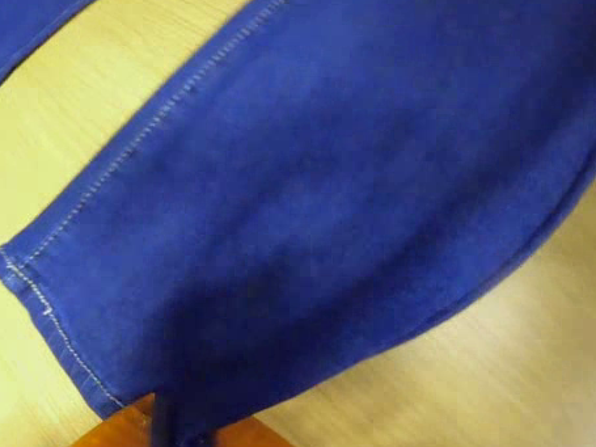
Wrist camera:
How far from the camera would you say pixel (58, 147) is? 0.163m
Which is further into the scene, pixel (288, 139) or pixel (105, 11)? Pixel (105, 11)
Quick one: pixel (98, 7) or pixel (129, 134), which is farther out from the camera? Pixel (98, 7)
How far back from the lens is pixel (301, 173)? 0.137m
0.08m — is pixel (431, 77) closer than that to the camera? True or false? False
